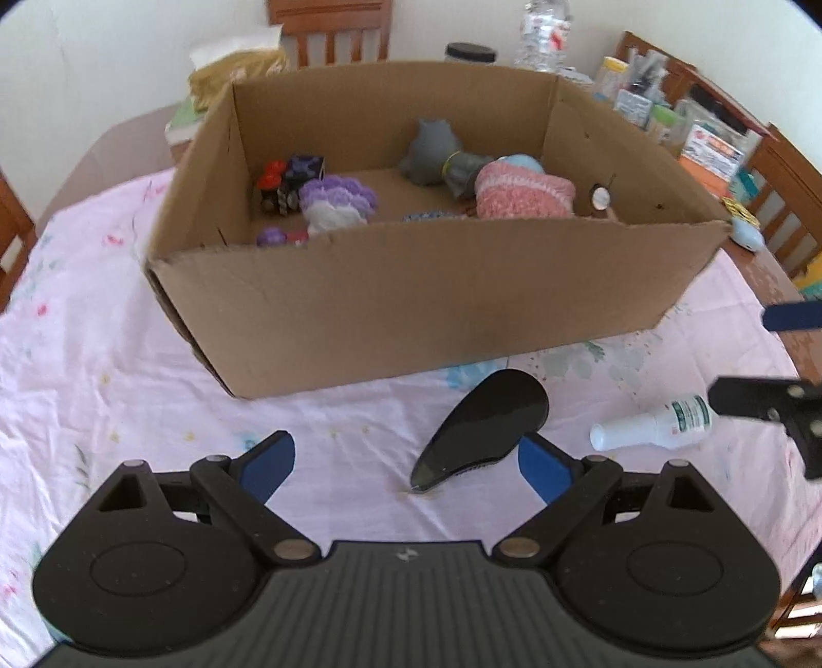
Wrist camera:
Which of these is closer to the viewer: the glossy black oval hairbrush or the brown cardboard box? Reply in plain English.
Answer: Comparing the glossy black oval hairbrush with the brown cardboard box, the nearer to the camera is the brown cardboard box.
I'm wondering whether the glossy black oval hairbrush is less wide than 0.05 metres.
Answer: yes
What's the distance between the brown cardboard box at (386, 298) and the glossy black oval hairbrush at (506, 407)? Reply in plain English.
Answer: Measured in 3D, the distance from the brown cardboard box at (386, 298) to the glossy black oval hairbrush at (506, 407) is 0.086 metres.
